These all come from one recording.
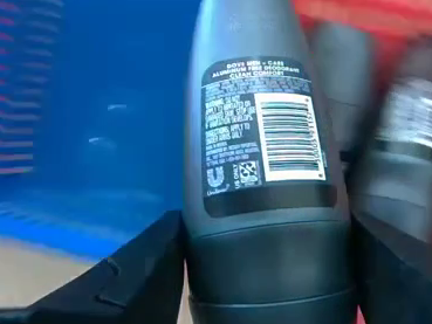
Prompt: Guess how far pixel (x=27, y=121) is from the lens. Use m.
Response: Close to 0.201 m.

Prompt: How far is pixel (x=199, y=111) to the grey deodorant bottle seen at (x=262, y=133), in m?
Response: Close to 0.018 m.

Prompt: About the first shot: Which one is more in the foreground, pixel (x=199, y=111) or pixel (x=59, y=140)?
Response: Pixel (x=199, y=111) is closer to the camera.

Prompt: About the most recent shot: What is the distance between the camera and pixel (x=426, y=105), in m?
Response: Roughly 0.153 m.

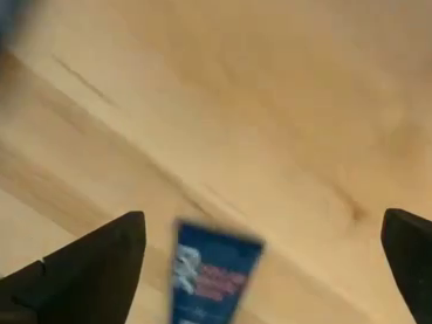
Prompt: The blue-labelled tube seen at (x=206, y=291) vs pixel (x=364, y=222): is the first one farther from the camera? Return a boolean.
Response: true

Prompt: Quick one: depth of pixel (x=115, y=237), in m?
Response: Pixel (x=115, y=237) sits about 0.086 m away.

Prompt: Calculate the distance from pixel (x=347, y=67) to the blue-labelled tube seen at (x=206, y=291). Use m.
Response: Somewhere around 0.135 m.

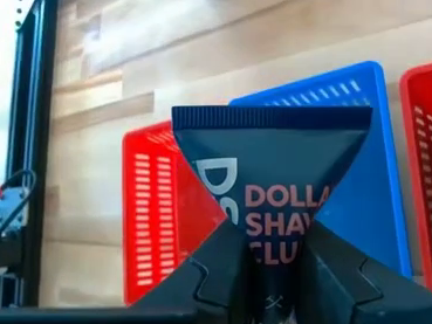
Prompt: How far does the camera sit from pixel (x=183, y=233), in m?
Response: It's 0.364 m away.

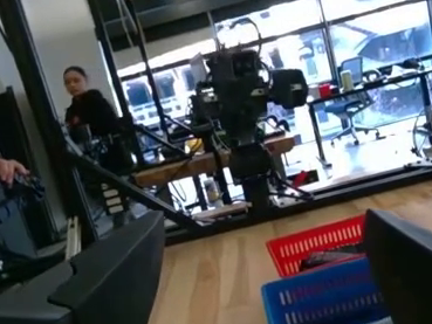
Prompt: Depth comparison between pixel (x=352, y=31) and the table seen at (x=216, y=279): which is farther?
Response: Pixel (x=352, y=31) sits farther back.

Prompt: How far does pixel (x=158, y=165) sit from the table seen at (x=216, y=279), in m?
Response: approx 1.368 m

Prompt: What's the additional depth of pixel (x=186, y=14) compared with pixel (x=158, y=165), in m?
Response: It's 2.084 m farther away.

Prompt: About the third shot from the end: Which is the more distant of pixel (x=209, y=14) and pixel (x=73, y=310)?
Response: It would be pixel (x=209, y=14).

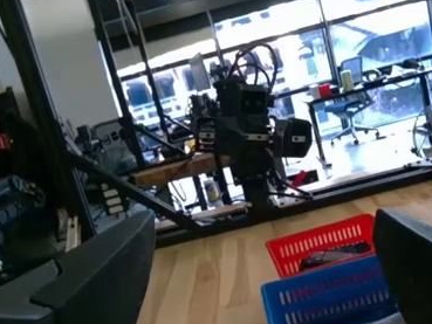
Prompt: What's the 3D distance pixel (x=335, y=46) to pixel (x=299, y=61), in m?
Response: 0.399 m

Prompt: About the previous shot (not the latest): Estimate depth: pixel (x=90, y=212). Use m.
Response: That's 0.788 m.

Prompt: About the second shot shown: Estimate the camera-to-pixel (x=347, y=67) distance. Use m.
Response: Somewhere near 0.148 m.

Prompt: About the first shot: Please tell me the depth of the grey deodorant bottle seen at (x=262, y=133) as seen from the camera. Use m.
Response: Somewhere near 0.087 m.

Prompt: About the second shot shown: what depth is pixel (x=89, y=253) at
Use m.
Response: Somewhere near 0.078 m.

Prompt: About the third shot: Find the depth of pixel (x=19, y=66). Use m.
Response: Close to 0.571 m.

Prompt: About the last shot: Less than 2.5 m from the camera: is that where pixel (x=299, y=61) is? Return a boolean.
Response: false

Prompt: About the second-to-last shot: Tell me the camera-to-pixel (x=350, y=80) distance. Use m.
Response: About 3.868 m.

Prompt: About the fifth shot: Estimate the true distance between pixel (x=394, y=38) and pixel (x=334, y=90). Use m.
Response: About 0.825 m apart.

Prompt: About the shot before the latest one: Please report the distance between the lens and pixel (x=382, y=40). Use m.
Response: It's about 3.845 m away.

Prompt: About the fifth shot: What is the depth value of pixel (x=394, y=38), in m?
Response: 3.825 m, roughly.

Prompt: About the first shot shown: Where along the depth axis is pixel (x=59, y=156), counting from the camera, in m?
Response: Close to 0.210 m.

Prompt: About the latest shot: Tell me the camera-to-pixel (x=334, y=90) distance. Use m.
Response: Roughly 3.880 m.

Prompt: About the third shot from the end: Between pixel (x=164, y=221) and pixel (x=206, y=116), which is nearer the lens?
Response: Pixel (x=206, y=116) sits closer.

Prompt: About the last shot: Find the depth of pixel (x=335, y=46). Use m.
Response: It's 3.887 m away.

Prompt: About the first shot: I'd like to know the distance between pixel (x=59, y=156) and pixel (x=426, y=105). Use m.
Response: My estimate is 0.182 m.

